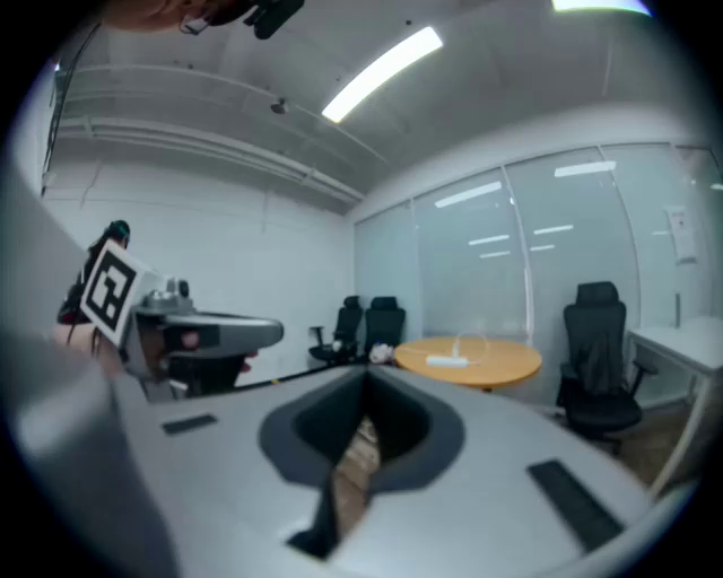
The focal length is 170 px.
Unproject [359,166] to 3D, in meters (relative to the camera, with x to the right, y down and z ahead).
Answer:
(-0.088, -2.094, 2.649)

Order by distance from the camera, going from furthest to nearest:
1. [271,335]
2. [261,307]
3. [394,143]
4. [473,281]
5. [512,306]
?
[394,143], [261,307], [473,281], [512,306], [271,335]

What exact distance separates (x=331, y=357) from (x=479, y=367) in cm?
168.4

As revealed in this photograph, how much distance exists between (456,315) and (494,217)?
3.377ft

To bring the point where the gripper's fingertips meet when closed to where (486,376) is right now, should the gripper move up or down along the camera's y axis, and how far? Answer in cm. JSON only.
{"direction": "down", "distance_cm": 37.5}

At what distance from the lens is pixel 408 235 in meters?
2.032

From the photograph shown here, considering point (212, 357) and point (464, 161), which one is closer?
point (212, 357)

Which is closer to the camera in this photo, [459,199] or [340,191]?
[459,199]

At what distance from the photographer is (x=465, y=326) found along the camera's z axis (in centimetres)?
150.3

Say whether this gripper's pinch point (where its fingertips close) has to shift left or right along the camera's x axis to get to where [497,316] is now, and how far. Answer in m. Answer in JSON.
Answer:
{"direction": "right", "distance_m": 1.210}

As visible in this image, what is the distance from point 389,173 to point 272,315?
101.85 inches

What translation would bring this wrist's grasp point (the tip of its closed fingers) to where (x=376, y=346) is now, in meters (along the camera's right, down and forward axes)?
(0.146, 0.655, 1.790)

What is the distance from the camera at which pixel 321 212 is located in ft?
8.576

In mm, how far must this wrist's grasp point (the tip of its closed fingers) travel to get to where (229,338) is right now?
105

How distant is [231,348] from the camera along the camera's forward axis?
115 mm

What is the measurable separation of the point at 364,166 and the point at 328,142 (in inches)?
29.59

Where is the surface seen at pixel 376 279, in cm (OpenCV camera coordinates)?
(16.9, -7.8, 237.6)

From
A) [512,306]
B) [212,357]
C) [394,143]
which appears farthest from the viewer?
[394,143]

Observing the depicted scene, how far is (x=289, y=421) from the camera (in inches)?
1.77

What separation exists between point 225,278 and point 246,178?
4.539 feet

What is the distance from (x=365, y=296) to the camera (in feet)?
8.274

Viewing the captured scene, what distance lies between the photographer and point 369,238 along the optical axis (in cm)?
249.6

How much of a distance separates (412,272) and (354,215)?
1.519m

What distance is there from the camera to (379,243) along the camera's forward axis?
2.365 meters

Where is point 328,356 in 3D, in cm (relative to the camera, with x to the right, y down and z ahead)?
(-45.7, 89.2, 200.6)

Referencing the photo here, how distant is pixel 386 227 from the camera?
2278mm

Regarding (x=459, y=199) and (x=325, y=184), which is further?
(x=325, y=184)
